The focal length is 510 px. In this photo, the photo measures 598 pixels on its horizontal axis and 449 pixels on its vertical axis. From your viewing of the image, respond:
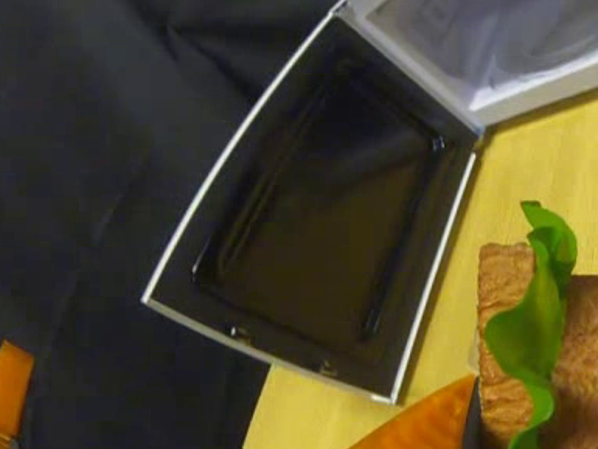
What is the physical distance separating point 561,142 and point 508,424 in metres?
0.39

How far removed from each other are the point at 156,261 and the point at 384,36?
903mm

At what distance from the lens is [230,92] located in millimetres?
1238

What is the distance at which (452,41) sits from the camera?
19.90 inches

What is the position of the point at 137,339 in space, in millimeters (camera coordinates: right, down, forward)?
(-405, 298, 1118)

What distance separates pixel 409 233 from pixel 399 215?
0.071 feet

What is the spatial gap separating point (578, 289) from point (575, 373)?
1.03 inches

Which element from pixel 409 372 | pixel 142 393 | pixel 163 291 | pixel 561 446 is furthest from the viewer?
pixel 142 393

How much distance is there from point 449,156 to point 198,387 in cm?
90.1

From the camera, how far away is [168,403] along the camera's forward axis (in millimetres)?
1083

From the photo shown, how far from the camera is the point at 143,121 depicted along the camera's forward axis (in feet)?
3.87

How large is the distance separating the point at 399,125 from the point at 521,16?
21.8 cm

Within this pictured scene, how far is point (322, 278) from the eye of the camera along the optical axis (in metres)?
0.41

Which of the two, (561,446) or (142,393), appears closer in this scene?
(561,446)

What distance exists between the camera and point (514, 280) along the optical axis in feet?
0.38

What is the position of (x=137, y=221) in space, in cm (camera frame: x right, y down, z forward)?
(-41.3, 0.2, 120.9)

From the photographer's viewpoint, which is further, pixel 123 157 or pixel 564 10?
pixel 123 157

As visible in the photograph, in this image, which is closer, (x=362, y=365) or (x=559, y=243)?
(x=559, y=243)

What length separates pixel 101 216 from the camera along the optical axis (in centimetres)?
119.5

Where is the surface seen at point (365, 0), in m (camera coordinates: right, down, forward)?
(0.047, -0.234, 0.425)

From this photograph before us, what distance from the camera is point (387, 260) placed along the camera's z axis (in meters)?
0.44

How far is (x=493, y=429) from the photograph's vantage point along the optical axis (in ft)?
0.36

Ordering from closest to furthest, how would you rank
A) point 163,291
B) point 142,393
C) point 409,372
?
point 163,291 < point 409,372 < point 142,393
